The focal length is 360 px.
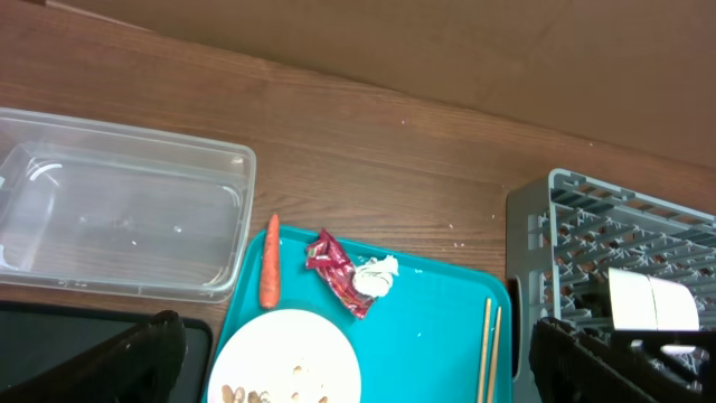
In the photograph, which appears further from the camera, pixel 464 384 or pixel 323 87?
pixel 323 87

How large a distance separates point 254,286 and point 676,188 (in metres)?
0.891

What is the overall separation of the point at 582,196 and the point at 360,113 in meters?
0.409

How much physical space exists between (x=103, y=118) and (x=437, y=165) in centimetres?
54.1

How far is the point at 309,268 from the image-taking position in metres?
0.528

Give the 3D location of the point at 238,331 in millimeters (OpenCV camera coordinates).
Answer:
(-151, 162, 454)

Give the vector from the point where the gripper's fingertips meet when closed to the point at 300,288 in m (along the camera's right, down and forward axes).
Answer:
(-0.083, 0.087, 0.420)

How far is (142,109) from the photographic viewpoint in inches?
22.04

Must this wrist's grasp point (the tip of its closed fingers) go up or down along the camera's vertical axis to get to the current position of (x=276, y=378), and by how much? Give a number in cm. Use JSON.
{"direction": "down", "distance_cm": 18.9}

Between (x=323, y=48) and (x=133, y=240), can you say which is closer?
(x=133, y=240)

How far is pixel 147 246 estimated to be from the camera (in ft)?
1.600

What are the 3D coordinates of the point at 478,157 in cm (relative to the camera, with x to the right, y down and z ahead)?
(22.4, -8.6, 68.3)

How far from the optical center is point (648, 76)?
603 mm

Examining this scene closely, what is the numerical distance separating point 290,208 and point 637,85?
2.060 ft

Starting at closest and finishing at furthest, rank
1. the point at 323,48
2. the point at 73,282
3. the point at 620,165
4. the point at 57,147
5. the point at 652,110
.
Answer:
the point at 73,282 < the point at 57,147 < the point at 323,48 < the point at 652,110 < the point at 620,165

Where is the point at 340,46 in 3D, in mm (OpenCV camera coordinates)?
(-31, -264, 610)

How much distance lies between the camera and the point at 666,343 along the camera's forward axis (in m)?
0.277

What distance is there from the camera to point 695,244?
26.87 inches

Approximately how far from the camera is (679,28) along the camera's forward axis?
52.0 centimetres

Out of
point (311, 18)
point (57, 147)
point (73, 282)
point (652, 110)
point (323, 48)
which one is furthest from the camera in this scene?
point (652, 110)

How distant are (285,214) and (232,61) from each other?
297 mm

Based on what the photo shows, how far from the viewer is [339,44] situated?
1.995ft

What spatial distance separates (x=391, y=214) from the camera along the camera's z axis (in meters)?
0.597

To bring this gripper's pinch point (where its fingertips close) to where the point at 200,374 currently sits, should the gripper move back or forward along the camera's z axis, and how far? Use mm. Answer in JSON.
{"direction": "forward", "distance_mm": 349}

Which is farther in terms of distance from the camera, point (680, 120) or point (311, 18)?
point (680, 120)

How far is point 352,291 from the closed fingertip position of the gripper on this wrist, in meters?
0.423

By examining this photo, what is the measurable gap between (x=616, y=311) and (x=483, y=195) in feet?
0.862
